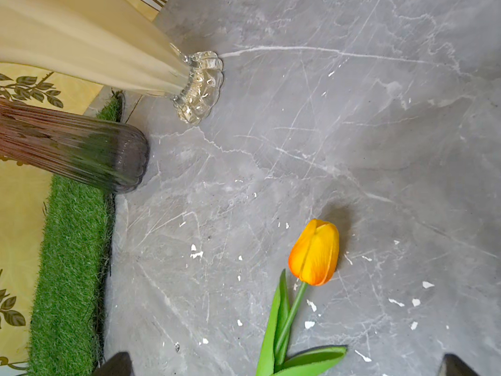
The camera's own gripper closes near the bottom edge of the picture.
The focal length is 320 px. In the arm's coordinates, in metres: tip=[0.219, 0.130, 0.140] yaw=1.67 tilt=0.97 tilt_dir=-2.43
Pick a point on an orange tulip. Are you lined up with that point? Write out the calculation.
Orange tulip: at (312, 259)
Spot straight below the gripper: (425, 326)
Offset right in the picture ≈ -0.065 m
Offset up in the picture ≈ 0.040 m
Picture right, in the arm's axes = (cos(yaw), sin(yaw)) = (cos(1.67), sin(1.67)) = (-0.099, 0.995)
Picture up, in the arm's axes = (-sin(yaw), cos(yaw)) = (-0.995, -0.099)
Move = offset right · picture right + offset up · picture up = -0.065 · (-0.099, 0.995) + 0.040 · (-0.995, -0.099) = (-0.033, -0.069) m
Target = tip + move = (0.219, 0.130) + (-0.033, -0.069) = (0.186, 0.061) m
Length of the move = √((-0.033)² + (-0.069)²) = 0.076 m
Lined up (within 0.02 m)? 0.076 ≥ 0.02, so no
